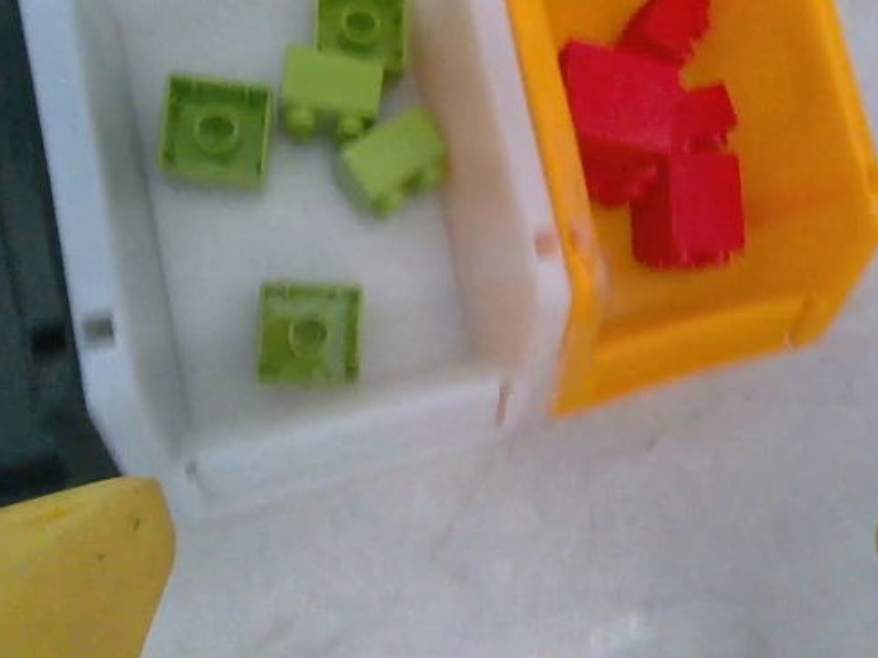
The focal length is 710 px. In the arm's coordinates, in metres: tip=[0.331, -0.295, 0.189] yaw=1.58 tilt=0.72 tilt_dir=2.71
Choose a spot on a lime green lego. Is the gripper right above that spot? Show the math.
Lime green lego: at (309, 323)
Where the gripper would land: (373, 440)
Gap right in the image ~ -0.019 m
Gap up in the image ~ 0.036 m
Image right, in the arm's axes = (cos(yaw), sin(yaw)) = (cos(1.58), sin(1.58)) = (-0.009, 1.000)
Image up, in the arm's axes = (-sin(yaw), cos(yaw)) = (-1.000, -0.009)
Move = gap right * image right + gap up * image up = -0.019 * (-0.009, 1.000) + 0.036 * (-1.000, -0.009) = (-0.036, -0.019) m
Goal = tip + move = (0.331, -0.295) + (-0.036, -0.019) = (0.295, -0.314) m
Distance to move = sqrt((-0.036)**2 + (-0.019)**2) = 0.041 m
Lined up (within 0.02 m)? 0.041 >= 0.02, so no
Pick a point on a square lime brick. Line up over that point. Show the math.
Square lime brick: at (217, 121)
Where the gripper would land: (373, 440)
Gap right in the image ~ -0.051 m
Gap up in the image ~ 0.100 m
Image right, in the arm's axes = (cos(yaw), sin(yaw)) = (cos(1.58), sin(1.58)) = (-0.009, 1.000)
Image up, in the arm's axes = (-sin(yaw), cos(yaw)) = (-1.000, -0.009)
Move = gap right * image right + gap up * image up = -0.051 * (-0.009, 1.000) + 0.100 * (-1.000, -0.009) = (-0.100, -0.052) m
Goal = tip + move = (0.331, -0.295) + (-0.100, -0.052) = (0.231, -0.347) m
Distance to move = sqrt((-0.100)**2 + (-0.052)**2) = 0.113 m
Lined up before the move (within 0.02 m)? 0.113 >= 0.02, so no
